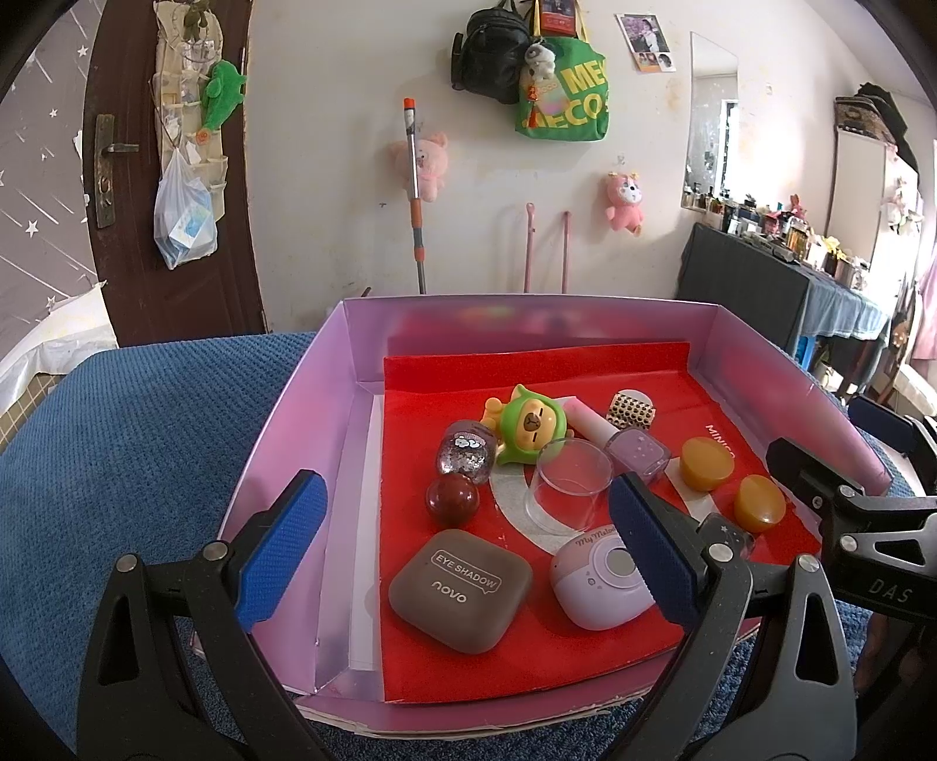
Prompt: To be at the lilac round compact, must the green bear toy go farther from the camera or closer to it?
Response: closer

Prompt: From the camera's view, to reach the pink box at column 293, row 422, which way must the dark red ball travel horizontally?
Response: left

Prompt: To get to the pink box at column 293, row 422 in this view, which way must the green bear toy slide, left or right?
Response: left

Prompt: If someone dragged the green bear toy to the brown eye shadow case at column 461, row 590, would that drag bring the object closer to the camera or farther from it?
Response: closer

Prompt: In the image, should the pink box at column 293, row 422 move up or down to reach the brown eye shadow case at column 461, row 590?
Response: down

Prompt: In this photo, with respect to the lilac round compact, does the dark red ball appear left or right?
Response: left

